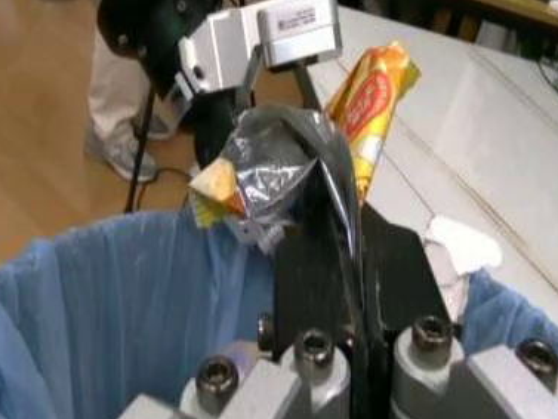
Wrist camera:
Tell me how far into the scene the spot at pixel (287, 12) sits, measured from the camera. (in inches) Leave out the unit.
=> 10.2
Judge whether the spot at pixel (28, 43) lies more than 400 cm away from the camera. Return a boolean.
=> false
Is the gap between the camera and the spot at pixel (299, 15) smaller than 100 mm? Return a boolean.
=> false
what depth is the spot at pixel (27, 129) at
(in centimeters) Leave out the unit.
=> 165.4
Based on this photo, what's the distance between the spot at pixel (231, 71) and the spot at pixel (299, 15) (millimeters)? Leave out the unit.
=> 44
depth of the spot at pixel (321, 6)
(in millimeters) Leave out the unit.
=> 262
